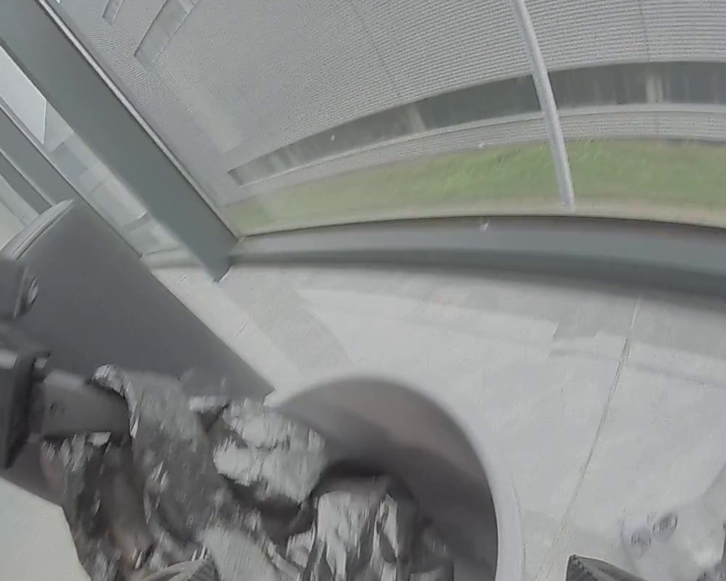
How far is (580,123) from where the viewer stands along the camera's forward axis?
44.1cm

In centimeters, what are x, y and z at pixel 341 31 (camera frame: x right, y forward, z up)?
(-3.5, 53.9, 39.9)

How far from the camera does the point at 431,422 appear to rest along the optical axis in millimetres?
211

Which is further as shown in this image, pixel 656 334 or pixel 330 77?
pixel 330 77

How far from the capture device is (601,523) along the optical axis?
27.5 centimetres

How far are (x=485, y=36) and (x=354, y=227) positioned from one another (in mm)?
510

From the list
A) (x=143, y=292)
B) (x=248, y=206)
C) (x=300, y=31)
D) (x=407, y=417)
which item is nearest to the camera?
(x=407, y=417)

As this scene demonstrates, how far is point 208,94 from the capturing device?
810mm

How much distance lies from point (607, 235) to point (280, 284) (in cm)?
74.5

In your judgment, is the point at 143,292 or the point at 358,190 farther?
the point at 358,190

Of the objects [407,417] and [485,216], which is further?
[485,216]

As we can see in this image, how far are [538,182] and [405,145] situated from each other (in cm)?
23.2

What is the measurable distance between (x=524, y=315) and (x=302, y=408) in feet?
1.24

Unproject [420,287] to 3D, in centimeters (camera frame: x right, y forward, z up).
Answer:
(10.3, 67.6, 0.6)

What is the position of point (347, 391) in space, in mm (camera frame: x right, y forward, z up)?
(-11, 250, -68)

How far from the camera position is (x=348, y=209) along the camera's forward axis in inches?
33.83

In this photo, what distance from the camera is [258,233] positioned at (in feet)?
3.89

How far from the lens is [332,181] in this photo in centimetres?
81.9

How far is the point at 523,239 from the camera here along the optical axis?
56.3cm

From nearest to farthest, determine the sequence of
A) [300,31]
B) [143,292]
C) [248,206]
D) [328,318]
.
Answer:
[143,292] < [300,31] < [328,318] < [248,206]

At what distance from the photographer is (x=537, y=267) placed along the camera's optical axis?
0.55 m

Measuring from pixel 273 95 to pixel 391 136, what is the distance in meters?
0.26

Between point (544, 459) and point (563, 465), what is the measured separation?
0.073 ft
